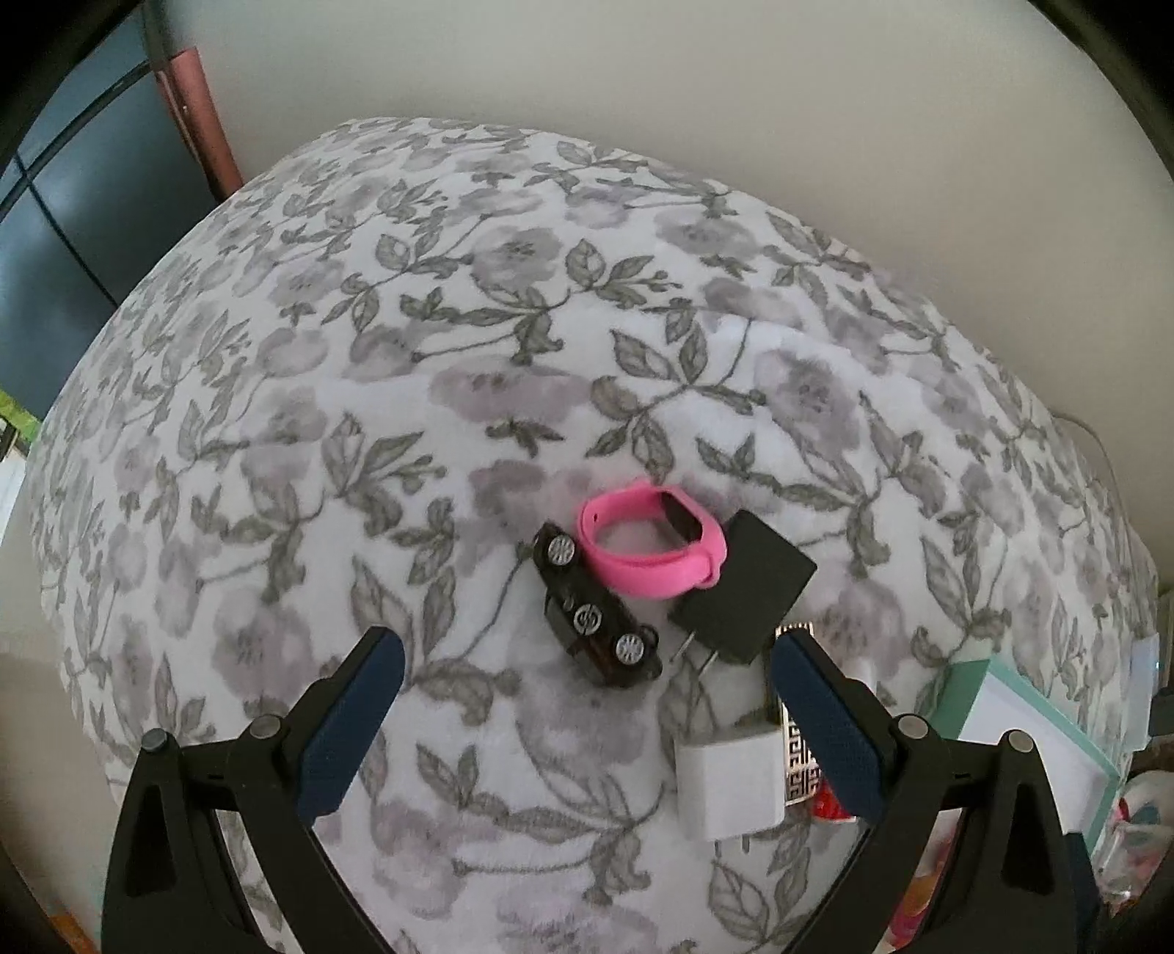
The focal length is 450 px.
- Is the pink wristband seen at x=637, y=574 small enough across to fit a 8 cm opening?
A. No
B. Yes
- B.
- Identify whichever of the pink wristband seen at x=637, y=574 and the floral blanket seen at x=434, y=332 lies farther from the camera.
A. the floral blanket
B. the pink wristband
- A.
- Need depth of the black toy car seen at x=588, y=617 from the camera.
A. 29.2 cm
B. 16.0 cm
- B.
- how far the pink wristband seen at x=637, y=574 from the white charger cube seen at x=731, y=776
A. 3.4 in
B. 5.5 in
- A.
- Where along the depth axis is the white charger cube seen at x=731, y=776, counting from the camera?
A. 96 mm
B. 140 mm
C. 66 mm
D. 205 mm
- B.
